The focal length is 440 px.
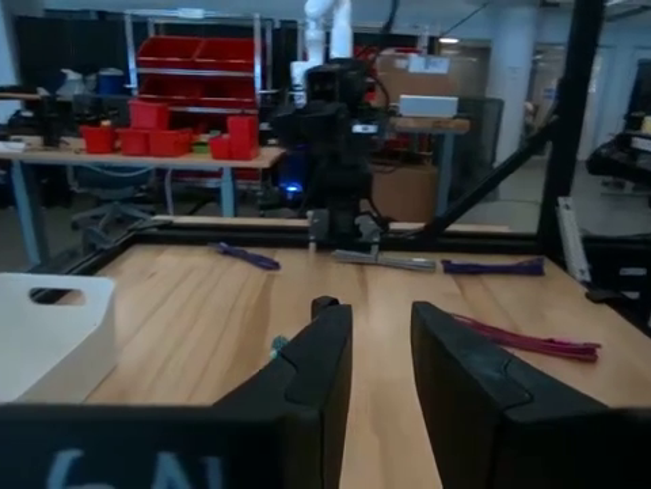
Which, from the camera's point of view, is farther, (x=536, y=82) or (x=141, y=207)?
(x=536, y=82)

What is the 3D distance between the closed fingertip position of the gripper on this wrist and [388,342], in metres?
0.39

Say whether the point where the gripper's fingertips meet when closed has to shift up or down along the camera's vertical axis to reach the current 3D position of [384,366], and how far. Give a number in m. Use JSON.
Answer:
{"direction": "down", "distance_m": 0.103}

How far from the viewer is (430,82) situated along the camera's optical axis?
7.645 ft

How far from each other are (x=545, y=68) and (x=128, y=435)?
5.37m

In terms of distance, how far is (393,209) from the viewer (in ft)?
7.63

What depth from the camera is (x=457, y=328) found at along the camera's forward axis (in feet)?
0.28

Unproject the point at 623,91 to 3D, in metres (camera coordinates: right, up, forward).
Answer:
(3.185, 1.633, 4.503)

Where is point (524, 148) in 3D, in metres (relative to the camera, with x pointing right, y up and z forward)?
(0.326, 0.157, 0.702)

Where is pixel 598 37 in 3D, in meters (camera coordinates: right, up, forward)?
(0.412, 0.312, 0.637)

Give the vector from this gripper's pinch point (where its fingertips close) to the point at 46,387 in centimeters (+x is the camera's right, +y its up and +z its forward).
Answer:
(-22.1, -8.5, 22.2)

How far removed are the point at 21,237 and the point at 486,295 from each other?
146.29 inches

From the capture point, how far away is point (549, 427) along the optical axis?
0.05 m

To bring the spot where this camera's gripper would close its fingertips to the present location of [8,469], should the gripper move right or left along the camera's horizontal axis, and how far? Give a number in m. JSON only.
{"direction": "left", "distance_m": 0.041}

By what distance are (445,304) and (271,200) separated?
2.93 m

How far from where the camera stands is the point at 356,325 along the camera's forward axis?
518 mm

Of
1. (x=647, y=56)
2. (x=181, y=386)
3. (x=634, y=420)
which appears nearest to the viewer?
(x=634, y=420)

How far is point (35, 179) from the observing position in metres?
2.79

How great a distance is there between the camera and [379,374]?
1.401 feet

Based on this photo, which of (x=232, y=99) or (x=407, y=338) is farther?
(x=232, y=99)

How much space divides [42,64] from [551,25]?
509.5 cm

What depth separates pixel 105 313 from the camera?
1.322 feet

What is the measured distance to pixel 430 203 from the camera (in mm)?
2296

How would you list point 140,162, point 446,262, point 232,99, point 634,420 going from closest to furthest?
point 634,420 < point 446,262 < point 140,162 < point 232,99

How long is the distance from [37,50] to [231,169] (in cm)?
335.8

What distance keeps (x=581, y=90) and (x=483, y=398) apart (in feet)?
2.49

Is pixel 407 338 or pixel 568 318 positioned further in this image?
pixel 568 318
